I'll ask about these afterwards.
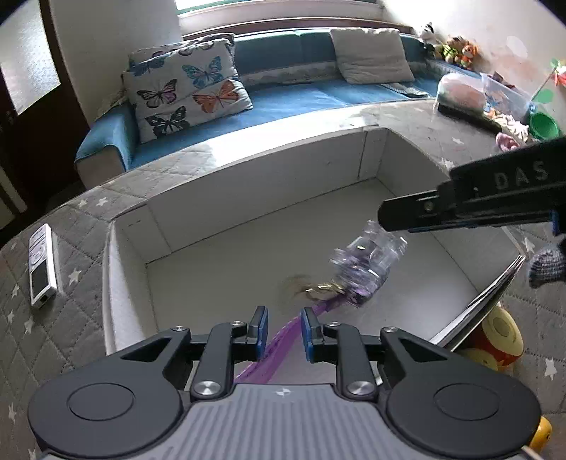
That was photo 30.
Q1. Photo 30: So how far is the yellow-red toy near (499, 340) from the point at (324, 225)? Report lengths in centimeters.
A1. approx. 18.8 centimeters

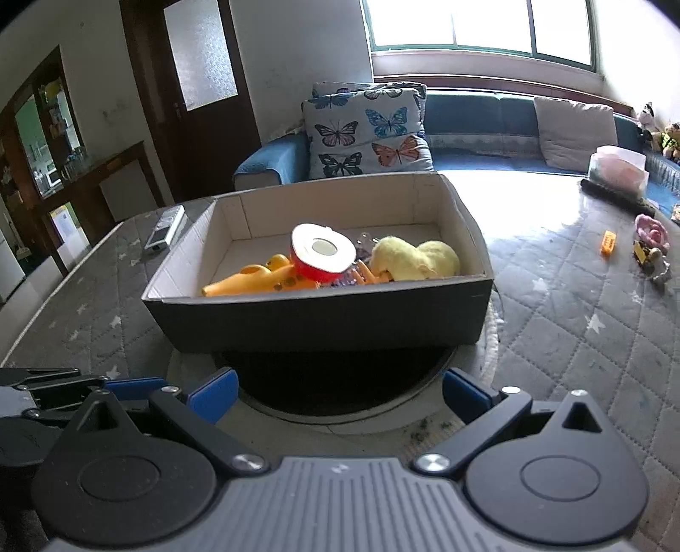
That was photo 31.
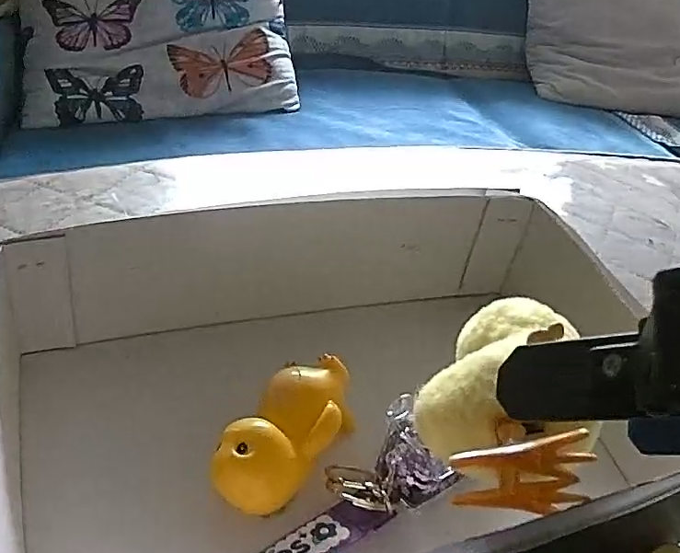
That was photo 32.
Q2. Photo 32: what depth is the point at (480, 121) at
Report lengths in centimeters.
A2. approx. 157.3 centimeters

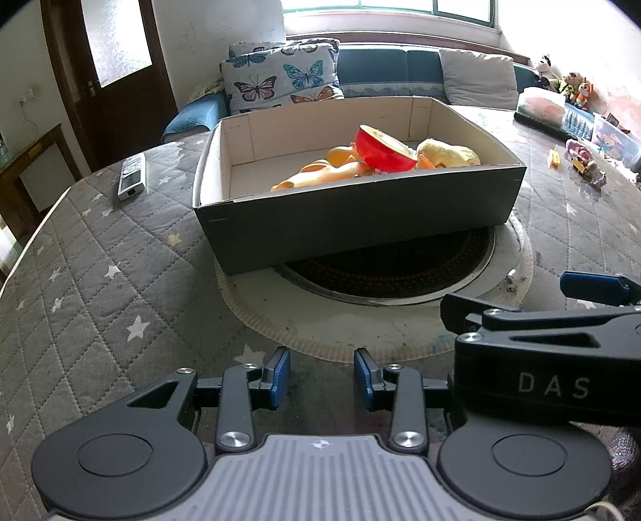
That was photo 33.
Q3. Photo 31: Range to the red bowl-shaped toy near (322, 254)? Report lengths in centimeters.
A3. approx. 23.6 centimeters

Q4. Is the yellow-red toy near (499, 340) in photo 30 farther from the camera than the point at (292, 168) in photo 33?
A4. no

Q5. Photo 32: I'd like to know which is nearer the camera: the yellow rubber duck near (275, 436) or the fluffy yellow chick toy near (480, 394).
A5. the fluffy yellow chick toy

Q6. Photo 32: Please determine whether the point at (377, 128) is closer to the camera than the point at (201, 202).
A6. no

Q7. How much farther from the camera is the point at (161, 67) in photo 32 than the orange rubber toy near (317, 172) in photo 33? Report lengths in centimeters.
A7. 117.9 centimeters

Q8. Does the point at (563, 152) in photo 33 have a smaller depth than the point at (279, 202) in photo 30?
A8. no

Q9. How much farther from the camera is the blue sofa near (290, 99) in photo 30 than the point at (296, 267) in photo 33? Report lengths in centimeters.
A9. 103.6 centimeters

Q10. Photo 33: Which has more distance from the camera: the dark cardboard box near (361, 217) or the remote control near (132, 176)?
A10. the remote control

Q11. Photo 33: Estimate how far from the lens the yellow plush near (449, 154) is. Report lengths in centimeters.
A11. approx. 23.2 centimeters

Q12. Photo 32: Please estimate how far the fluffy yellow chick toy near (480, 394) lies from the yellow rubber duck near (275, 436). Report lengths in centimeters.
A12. approx. 8.0 centimeters

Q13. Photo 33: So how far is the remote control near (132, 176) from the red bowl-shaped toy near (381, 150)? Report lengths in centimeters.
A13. approx. 38.1 centimeters

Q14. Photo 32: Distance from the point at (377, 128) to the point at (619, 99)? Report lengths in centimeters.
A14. approx. 86.0 centimeters

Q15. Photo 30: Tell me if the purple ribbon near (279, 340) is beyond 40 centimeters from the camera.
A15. no

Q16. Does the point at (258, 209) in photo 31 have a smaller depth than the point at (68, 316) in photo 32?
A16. no

